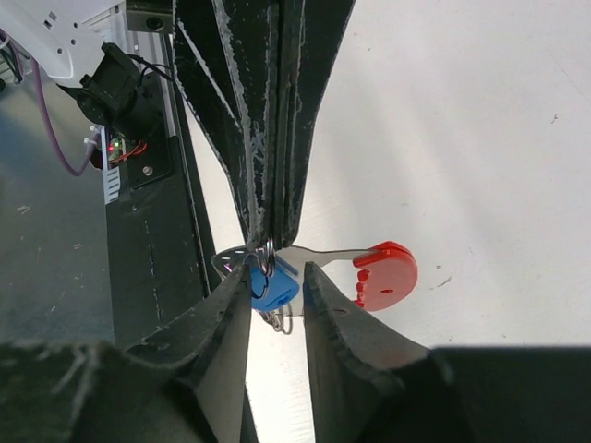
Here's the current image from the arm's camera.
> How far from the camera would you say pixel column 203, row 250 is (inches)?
It's 20 inches away.
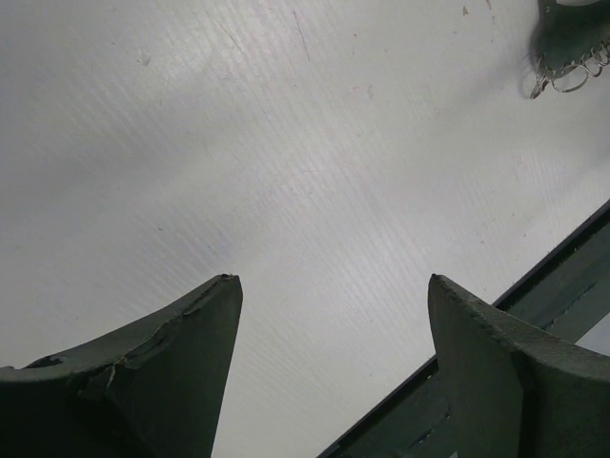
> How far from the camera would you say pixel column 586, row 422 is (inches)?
It's 2 inches away.
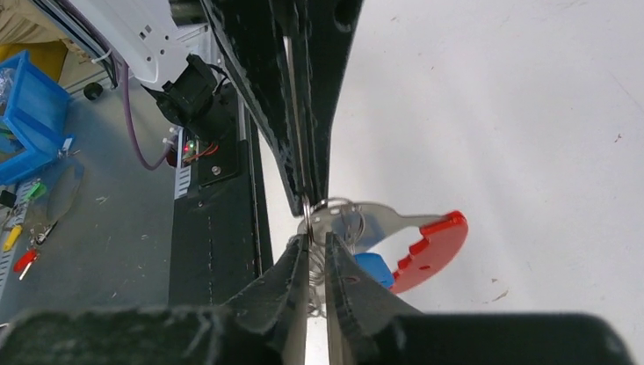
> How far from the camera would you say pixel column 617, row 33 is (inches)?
It's 18 inches away.
